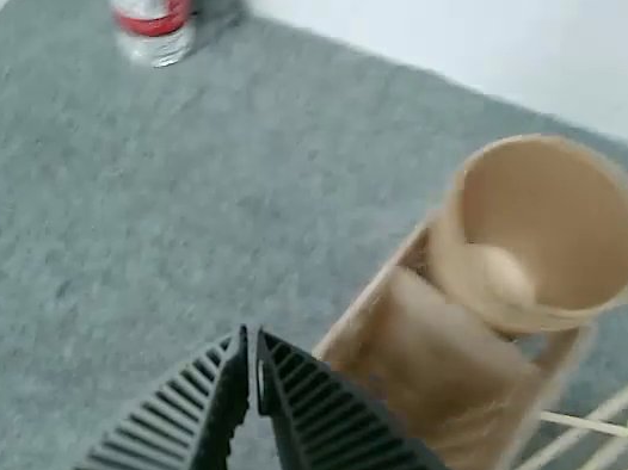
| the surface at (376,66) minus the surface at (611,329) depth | 9.8 centimetres. |
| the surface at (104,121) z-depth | 39.7 centimetres. |
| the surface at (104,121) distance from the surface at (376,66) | 22.3 centimetres. |
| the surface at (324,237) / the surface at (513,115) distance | 19.4 centimetres. |
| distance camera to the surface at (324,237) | 37.3 centimetres. |
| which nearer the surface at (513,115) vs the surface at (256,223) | The surface at (256,223). |
